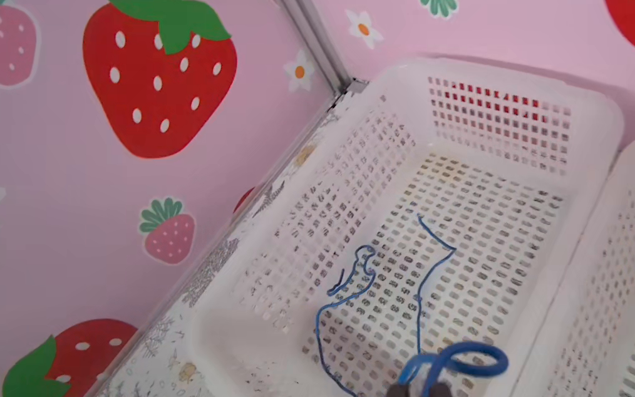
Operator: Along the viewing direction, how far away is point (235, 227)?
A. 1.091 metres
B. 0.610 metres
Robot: B
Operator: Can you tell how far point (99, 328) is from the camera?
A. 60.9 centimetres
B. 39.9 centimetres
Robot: A
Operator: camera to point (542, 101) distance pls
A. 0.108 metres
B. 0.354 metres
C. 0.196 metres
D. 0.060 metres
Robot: B
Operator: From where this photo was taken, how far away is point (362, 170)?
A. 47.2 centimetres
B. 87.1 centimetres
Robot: A
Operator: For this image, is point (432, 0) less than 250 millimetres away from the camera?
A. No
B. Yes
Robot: A
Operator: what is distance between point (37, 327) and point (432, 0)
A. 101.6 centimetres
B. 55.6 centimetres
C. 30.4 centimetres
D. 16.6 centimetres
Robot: B
